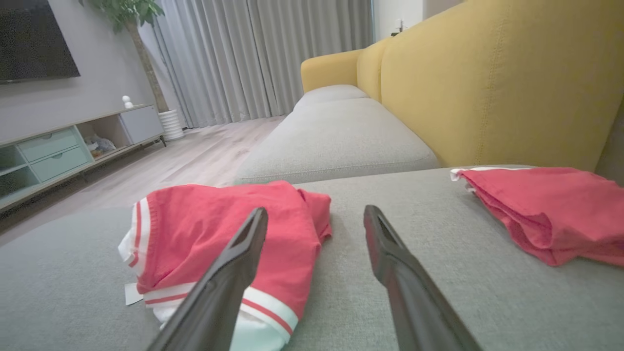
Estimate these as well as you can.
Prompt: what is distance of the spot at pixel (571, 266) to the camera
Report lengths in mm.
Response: 197

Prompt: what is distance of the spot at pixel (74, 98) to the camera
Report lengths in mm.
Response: 2122

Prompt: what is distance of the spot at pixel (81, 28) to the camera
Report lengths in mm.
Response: 2207

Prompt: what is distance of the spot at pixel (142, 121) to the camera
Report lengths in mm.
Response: 2506

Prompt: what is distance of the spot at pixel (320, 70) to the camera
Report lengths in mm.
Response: 2604

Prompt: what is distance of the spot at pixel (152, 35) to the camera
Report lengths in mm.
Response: 3230

